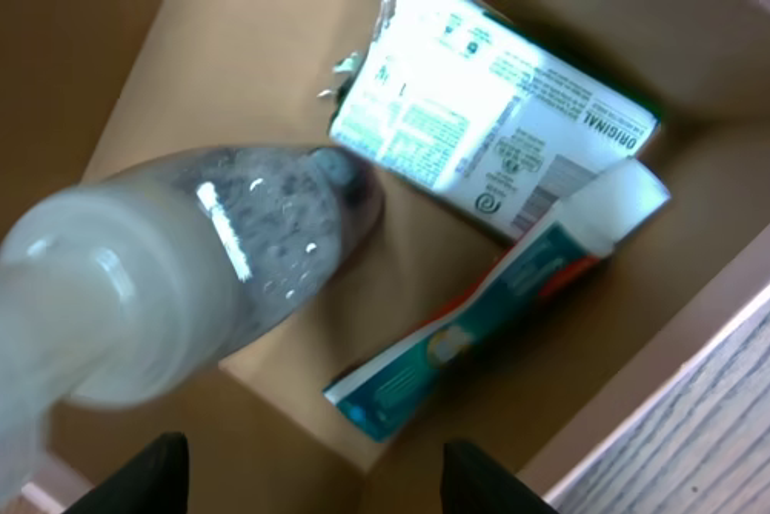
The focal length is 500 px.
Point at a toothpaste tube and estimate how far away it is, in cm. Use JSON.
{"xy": [380, 393], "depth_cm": 20.1}
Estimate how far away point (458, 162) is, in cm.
15.8
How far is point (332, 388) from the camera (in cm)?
21.3
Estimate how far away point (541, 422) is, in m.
0.124
